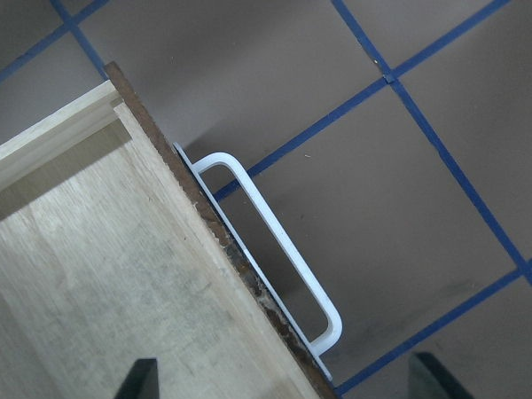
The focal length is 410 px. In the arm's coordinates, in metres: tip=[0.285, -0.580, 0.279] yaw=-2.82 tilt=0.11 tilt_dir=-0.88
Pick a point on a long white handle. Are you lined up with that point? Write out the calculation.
Long white handle: pixel (328, 339)
Where the gripper would land: (276, 302)
Gap right in the picture ≈ 0.038 m
Gap up in the picture ≈ -0.034 m
Picture right, in the arm's axes = (cos(yaw), sin(yaw)) = (cos(-2.82), sin(-2.82)) = (-0.949, -0.316)
Picture up, in the arm's axes = (-sin(yaw), cos(yaw)) = (0.316, -0.949)
Move = gap right · picture right + gap up · picture up = 0.038 · (-0.949, -0.316) + (-0.034) · (0.316, -0.949) = (-0.047, 0.020) m
Goal = tip + move = (0.285, -0.580) + (-0.047, 0.020) = (0.238, -0.560) m
Distance to move = √((-0.047)² + 0.020²) = 0.051 m
Lined up (within 0.02 m)? 0.051 ≥ 0.02, so no
